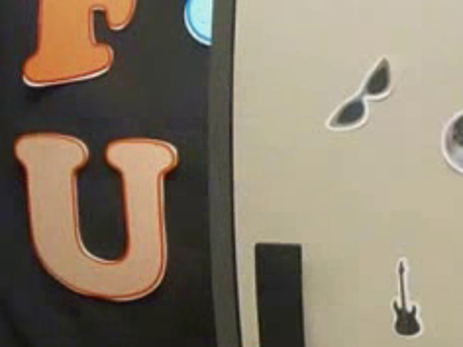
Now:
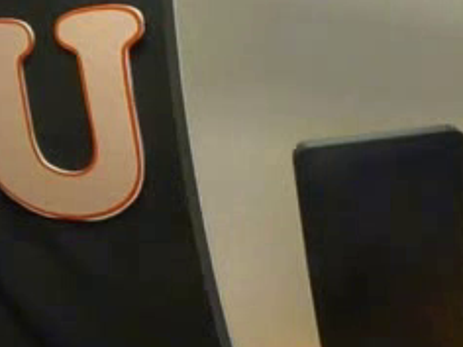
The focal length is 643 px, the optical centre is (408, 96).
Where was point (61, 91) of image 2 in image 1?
[105, 199]
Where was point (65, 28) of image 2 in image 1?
[114, 151]
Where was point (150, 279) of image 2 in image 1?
out of view
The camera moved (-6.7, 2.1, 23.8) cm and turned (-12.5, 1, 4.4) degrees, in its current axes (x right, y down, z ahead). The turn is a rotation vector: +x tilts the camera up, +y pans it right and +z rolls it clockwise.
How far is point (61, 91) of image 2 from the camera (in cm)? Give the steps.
Match in image 1: (105, 199)
Lens distortion: too large to triangulate
Depth ~ 71.1 cm
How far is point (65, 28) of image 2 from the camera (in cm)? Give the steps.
Match in image 1: (114, 151)
Lens distortion: too large to triangulate
Depth ~ 69.1 cm
